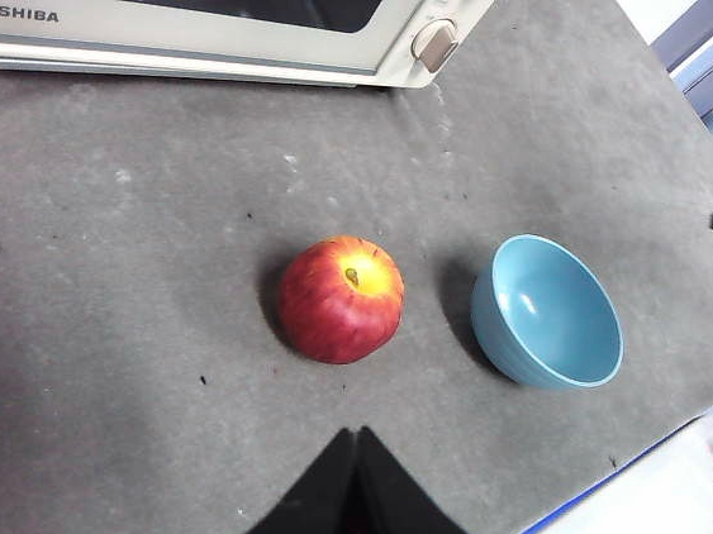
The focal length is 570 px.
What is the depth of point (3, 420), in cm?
26.2
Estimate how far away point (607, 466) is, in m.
0.45
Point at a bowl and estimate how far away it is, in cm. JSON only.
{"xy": [547, 310], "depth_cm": 47.3}
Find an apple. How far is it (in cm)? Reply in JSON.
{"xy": [340, 301], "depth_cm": 31.6}
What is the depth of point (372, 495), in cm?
9.0
